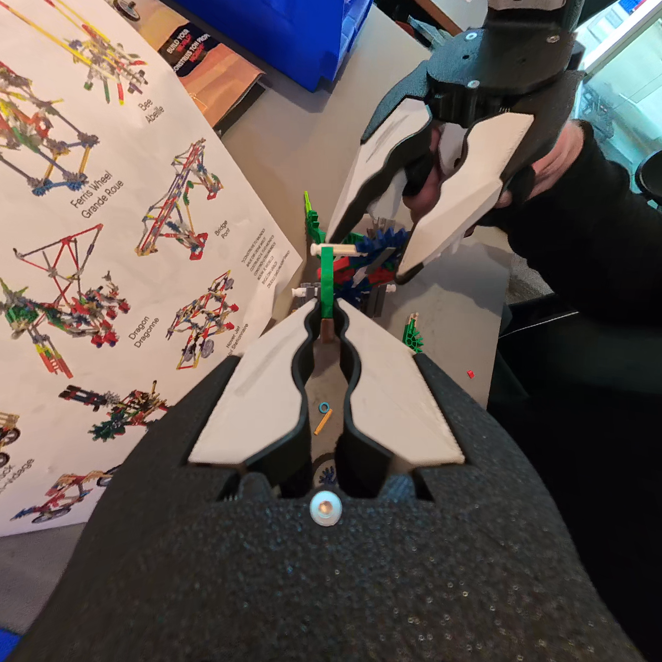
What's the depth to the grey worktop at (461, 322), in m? About 0.337 metres.
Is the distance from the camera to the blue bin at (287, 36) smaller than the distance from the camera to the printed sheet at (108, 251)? No
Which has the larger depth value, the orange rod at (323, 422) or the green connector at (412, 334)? The green connector is deeper.
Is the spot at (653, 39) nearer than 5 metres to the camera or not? Yes
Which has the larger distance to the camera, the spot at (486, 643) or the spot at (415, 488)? The spot at (415, 488) is further away.
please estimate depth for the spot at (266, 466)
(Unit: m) Approximately 0.066 metres.
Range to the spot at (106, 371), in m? 0.105 metres from the camera.
